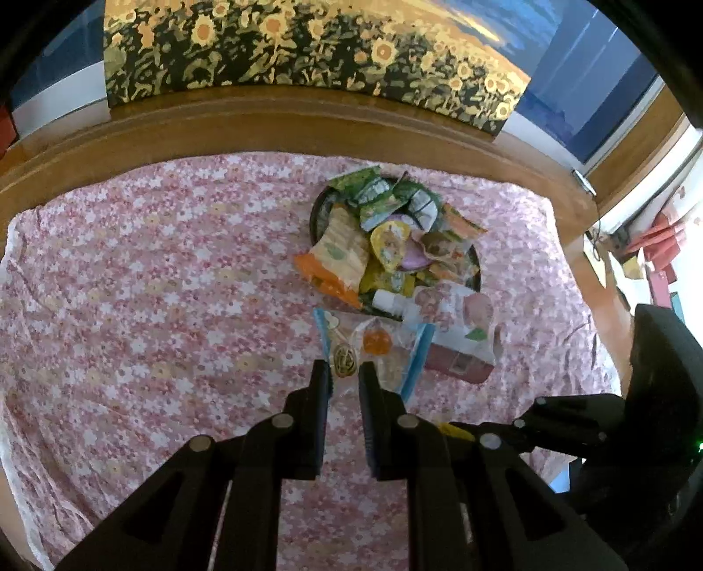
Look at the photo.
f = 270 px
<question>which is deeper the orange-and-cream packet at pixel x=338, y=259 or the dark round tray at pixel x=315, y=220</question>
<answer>Probably the dark round tray.</answer>
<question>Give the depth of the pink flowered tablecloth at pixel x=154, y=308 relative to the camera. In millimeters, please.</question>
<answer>I'd estimate 165 millimeters.</answer>
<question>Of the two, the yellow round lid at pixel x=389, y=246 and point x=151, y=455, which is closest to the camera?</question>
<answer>Point x=151, y=455, it seems.</answer>
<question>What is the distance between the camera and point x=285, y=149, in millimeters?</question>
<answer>Somewhere near 229 millimeters.</answer>
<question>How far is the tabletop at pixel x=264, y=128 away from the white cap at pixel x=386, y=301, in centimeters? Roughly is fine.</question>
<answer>It comes to 19 centimeters.</answer>
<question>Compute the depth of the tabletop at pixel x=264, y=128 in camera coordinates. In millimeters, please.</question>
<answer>About 201 millimeters.</answer>
